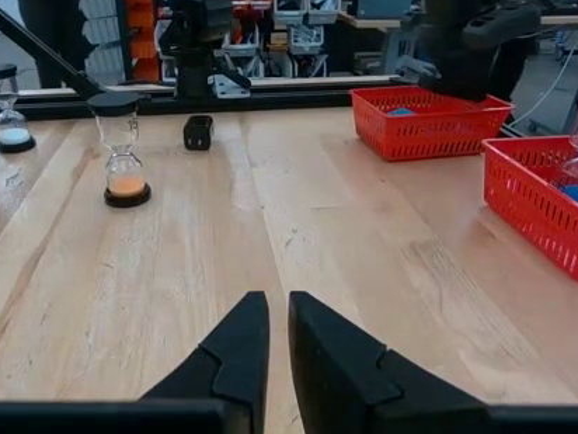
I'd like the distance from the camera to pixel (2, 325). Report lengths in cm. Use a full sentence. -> The z-distance from the camera to pixel (2, 325) is 28 cm.
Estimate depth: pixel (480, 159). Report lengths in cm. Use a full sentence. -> Pixel (480, 159) sits 55 cm from the camera.
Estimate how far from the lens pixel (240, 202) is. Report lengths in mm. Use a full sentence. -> The z-distance from the camera to pixel (240, 202) is 435 mm.
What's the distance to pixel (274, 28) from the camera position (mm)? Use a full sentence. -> The camera sees pixel (274, 28) at a depth of 2051 mm.
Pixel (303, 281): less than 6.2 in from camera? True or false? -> false
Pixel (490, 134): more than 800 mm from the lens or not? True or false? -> false
